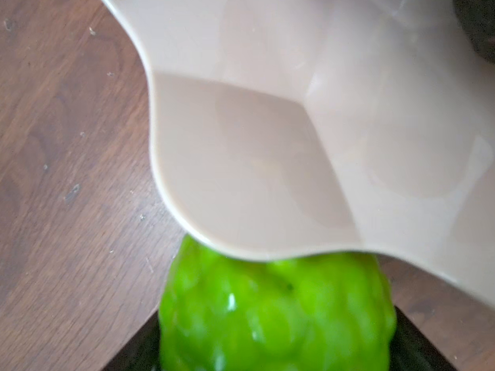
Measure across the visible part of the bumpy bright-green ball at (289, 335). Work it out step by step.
True size ≈ 6.3 cm
Endpoints: (159, 321), (389, 346)
Size in the image = √((389 - 159)² + (346 - 321)²) = 231 px
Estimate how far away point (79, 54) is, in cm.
13.3
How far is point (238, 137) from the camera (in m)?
0.073
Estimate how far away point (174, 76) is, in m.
0.074
